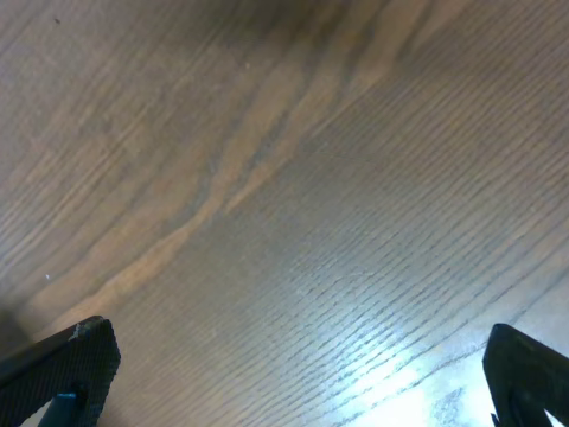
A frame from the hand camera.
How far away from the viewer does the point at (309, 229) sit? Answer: around 9.7 inches
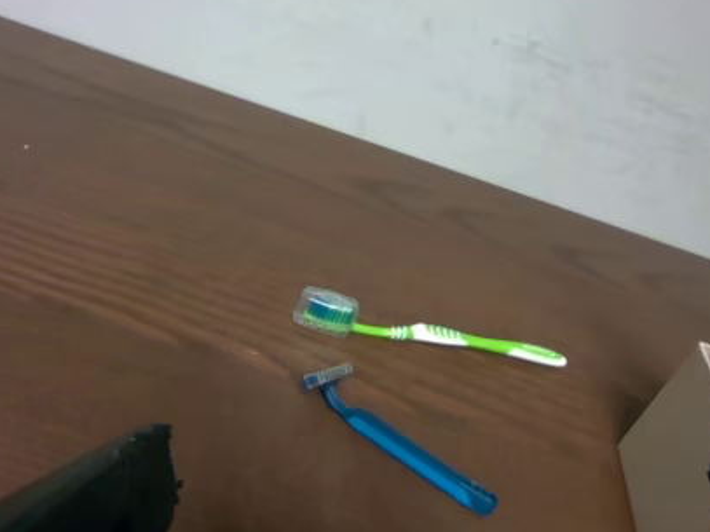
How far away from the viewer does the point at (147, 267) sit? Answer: around 14.3 inches
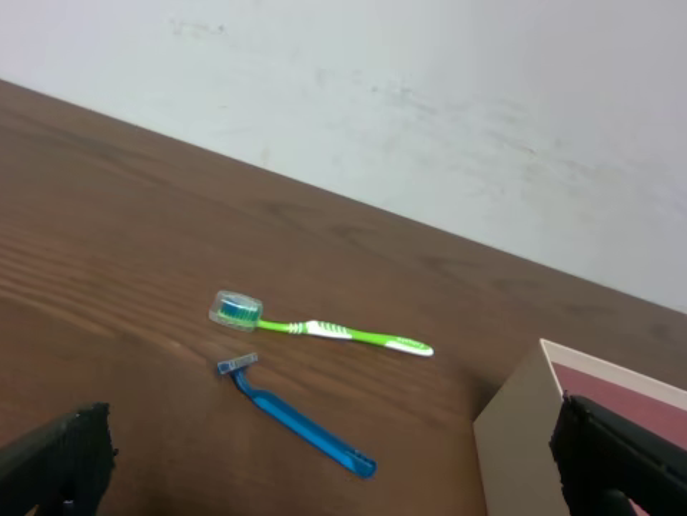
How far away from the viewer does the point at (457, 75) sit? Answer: around 21.3 inches
